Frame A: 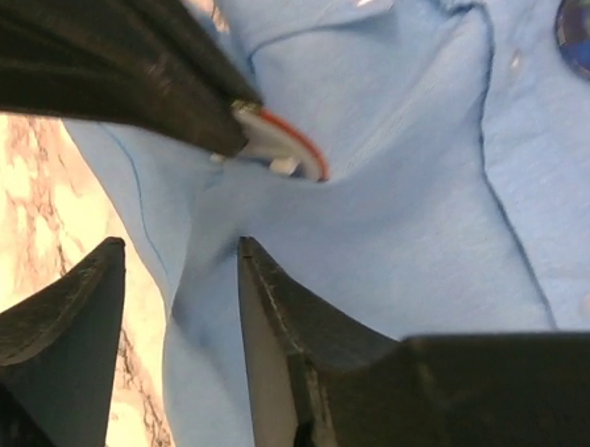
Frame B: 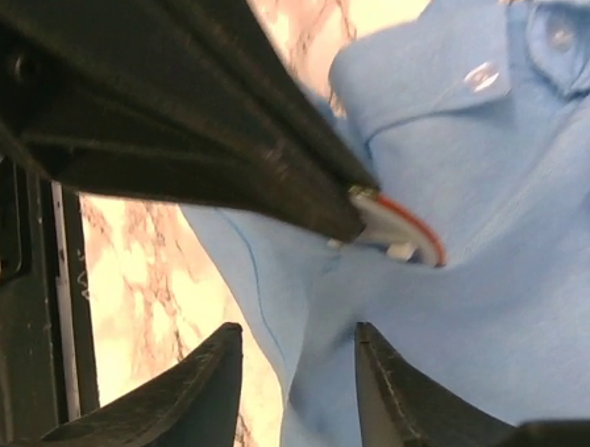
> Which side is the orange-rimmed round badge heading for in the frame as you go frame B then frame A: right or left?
left
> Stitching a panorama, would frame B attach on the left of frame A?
yes
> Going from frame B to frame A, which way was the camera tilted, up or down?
down
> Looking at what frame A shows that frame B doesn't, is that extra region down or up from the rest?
down
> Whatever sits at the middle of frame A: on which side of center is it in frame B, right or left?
right
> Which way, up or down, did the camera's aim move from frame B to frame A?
down
